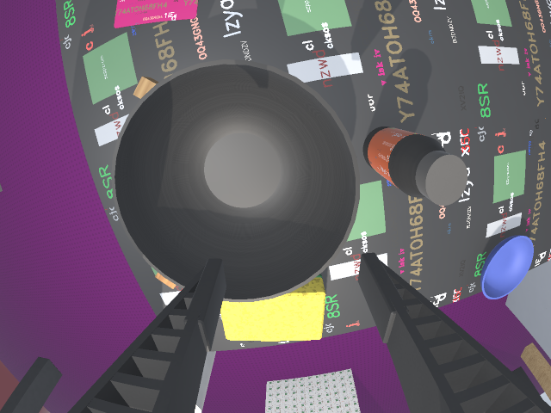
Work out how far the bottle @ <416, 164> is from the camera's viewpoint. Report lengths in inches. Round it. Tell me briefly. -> 6 in.
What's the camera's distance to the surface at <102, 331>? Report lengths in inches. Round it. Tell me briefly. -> Estimated at 61 in.
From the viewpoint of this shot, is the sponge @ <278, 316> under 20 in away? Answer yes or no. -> yes
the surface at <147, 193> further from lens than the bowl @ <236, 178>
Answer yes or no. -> no
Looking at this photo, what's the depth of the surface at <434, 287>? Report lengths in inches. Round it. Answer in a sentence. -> The depth is 11 in.
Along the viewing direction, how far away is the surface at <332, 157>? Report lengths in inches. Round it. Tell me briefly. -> Roughly 8 in.
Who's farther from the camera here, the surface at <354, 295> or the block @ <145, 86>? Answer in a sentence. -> My answer is the surface at <354, 295>.
